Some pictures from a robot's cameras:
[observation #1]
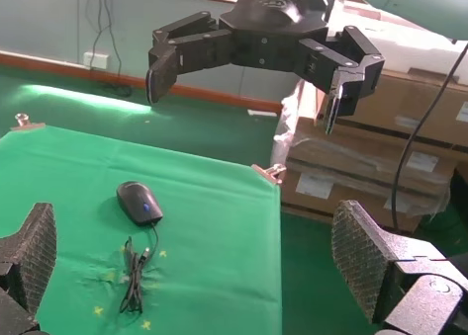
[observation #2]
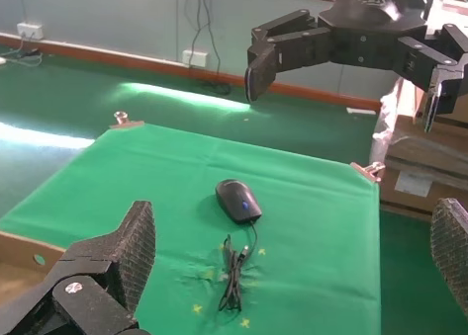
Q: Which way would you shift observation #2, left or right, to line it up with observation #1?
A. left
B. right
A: A
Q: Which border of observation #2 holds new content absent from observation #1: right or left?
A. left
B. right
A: A
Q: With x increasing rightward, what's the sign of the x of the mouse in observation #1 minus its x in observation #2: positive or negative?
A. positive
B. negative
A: B
